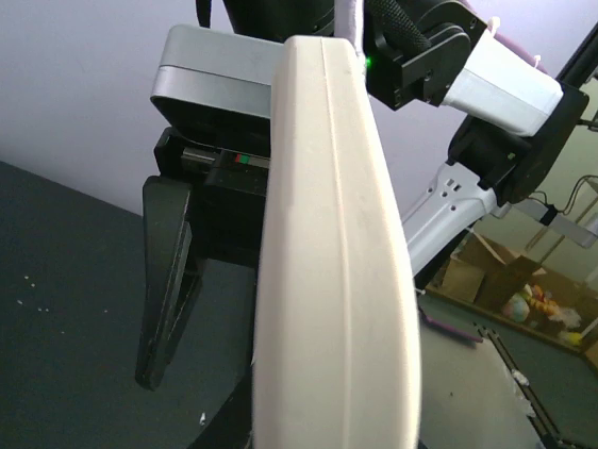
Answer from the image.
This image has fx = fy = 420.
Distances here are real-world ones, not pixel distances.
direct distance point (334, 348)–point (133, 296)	52.8 centimetres
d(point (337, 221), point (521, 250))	317.1 centimetres
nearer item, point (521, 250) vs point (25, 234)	point (25, 234)
